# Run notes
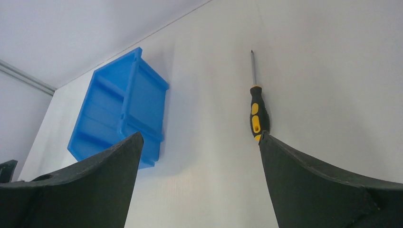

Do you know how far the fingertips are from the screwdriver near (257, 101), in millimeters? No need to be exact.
199 millimetres
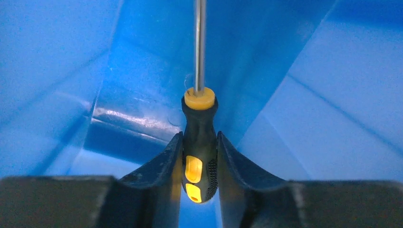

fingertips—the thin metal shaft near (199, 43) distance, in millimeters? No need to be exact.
69 millimetres
